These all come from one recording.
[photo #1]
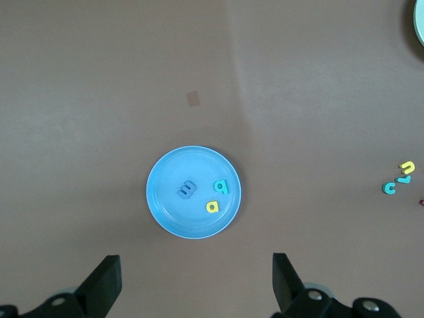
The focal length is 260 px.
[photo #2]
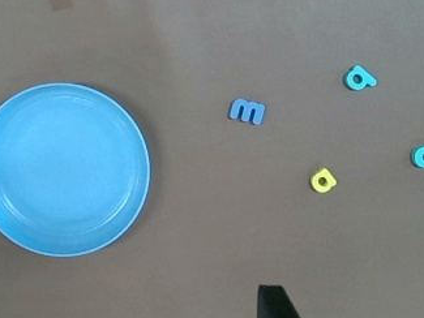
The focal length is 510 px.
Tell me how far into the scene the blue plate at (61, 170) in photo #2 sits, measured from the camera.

57 cm.

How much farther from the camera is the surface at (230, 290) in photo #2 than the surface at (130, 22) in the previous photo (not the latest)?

11 cm.

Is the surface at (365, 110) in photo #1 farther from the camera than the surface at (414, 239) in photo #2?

No.

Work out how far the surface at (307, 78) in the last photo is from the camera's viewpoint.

59 cm.

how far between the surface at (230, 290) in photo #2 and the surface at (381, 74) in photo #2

31 cm.

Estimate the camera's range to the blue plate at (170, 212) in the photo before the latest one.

56 cm.

